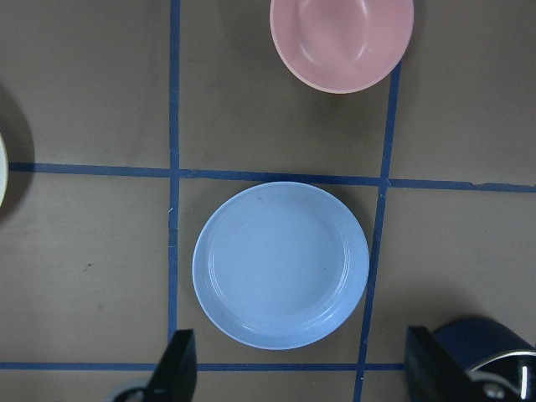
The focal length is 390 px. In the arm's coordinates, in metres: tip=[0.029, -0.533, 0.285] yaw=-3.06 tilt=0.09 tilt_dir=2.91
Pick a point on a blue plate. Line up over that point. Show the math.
Blue plate: pixel (280, 271)
Going straight down, the gripper lands at: (260, 217)
Gap right in the picture ~ 0.023 m
Gap up in the picture ~ -0.067 m
Picture right, in the arm's axes = (cos(yaw), sin(yaw)) = (cos(-3.06), sin(-3.06)) = (-0.997, -0.082)
Picture up, in the arm's axes = (-sin(yaw), cos(yaw)) = (0.082, -0.997)
Move = gap right * picture right + gap up * picture up = 0.023 * (-0.997, -0.082) + (-0.067) * (0.082, -0.997) = (-0.028, 0.065) m
Target = tip + move = (0.029, -0.533) + (-0.028, 0.065) = (0.001, -0.468) m
Length of the move = sqrt((-0.028)**2 + 0.065**2) = 0.071 m
Lined up before moving (within 0.02 m)? 0.071 >= 0.02, so no
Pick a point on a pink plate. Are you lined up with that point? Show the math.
Pink plate: pixel (341, 45)
Going straight down, the gripper lands at: (260, 217)
Gap right in the picture ~ 0.089 m
Gap up in the picture ~ 0.183 m
Picture right, in the arm's axes = (cos(yaw), sin(yaw)) = (cos(-3.06), sin(-3.06)) = (-0.997, -0.082)
Picture up, in the arm's axes = (-sin(yaw), cos(yaw)) = (0.082, -0.997)
Move = gap right * picture right + gap up * picture up = 0.089 * (-0.997, -0.082) + 0.183 * (0.082, -0.997) = (-0.074, -0.190) m
Target = tip + move = (0.029, -0.533) + (-0.074, -0.190) = (-0.045, -0.723) m
Length of the move = sqrt((-0.074)**2 + (-0.190)**2) = 0.204 m
Lined up (within 0.02 m)? 0.204 >= 0.02, so no
